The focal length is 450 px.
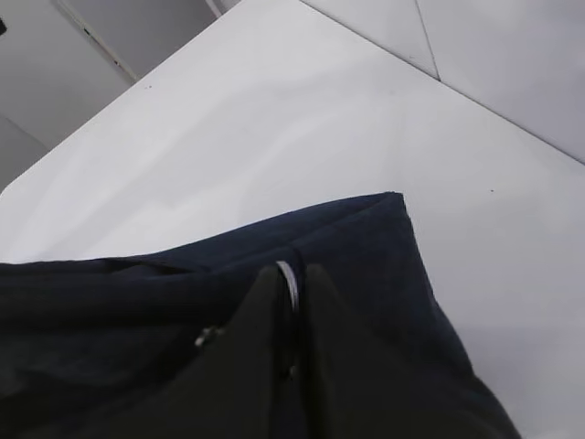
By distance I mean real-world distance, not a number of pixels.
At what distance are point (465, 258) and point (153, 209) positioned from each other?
36.0 centimetres

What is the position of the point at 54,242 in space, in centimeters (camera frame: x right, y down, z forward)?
(-31.4, 5.2, 59.1)

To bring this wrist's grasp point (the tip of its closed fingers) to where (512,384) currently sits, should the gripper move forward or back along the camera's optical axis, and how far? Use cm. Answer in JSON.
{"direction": "forward", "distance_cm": 15.3}

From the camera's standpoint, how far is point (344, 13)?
0.530 metres

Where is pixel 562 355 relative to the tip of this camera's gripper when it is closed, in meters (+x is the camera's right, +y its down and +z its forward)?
(0.162, 0.066, 0.150)

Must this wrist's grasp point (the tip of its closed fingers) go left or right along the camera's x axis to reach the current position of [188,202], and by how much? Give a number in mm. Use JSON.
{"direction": "left", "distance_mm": 120}

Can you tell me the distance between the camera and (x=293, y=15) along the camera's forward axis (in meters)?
0.646

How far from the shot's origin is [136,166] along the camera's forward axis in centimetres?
60.6

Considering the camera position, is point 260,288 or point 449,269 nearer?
point 260,288

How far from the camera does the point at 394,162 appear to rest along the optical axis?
0.412 metres

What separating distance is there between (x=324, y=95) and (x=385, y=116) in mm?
92

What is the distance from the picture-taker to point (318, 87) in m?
0.526

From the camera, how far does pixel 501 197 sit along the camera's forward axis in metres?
0.346

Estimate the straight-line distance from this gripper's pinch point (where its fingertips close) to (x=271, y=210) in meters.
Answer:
0.327

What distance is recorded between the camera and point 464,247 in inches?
13.26

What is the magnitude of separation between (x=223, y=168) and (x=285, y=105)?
0.347 ft

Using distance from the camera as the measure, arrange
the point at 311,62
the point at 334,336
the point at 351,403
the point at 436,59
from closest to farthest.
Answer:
1. the point at 351,403
2. the point at 334,336
3. the point at 436,59
4. the point at 311,62

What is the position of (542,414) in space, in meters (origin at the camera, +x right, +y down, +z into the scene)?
(0.142, 0.122, 0.259)

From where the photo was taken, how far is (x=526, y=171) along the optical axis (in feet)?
1.144

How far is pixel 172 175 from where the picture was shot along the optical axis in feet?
1.832

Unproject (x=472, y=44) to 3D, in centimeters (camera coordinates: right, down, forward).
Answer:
(13.5, -12.1, 34.4)

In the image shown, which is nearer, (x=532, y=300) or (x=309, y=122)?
(x=532, y=300)

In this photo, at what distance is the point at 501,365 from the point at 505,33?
8.50 inches

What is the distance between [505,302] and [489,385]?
56 mm

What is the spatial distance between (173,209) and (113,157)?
0.623 ft

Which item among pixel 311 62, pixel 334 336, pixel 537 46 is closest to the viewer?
pixel 334 336
